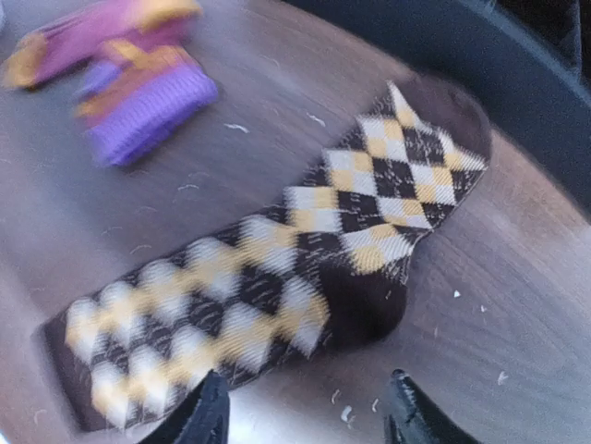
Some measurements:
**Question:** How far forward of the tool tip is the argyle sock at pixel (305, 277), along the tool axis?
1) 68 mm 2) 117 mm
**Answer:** 1

